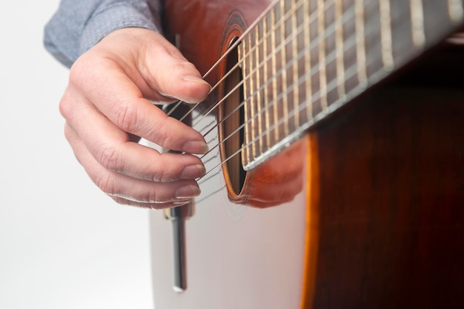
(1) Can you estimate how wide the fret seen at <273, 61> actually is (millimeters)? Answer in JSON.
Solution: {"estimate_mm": 2}
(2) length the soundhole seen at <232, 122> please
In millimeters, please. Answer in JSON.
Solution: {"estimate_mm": 81}
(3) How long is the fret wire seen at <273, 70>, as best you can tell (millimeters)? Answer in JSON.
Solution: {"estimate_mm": 55}
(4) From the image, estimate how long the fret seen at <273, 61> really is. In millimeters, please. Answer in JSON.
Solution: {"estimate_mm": 57}
